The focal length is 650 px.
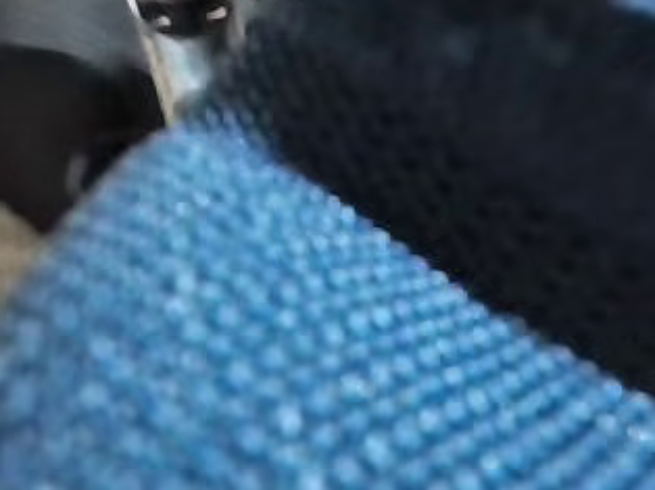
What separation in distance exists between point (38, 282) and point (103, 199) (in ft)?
0.037

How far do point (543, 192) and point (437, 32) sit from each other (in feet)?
0.067

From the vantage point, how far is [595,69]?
0.230 ft

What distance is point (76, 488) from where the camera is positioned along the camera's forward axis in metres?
0.042

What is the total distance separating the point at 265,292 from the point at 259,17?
3.7cm

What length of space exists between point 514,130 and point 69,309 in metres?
0.048

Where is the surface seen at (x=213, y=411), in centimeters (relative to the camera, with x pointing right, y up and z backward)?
(-0.9, -1.3, -4.9)

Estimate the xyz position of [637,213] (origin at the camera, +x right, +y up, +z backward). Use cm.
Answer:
(3.3, 0.3, -7.0)

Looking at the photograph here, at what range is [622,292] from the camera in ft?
0.229

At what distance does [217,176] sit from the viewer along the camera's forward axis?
6.9cm

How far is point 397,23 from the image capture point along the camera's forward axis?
75 mm

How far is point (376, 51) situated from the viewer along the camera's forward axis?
7.4cm

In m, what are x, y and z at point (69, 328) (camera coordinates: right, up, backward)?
(-0.020, -0.007, -0.051)

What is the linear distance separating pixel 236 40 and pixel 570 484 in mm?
64

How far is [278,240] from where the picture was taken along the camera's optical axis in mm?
65

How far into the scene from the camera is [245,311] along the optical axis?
0.057m

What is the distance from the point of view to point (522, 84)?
7.2 centimetres
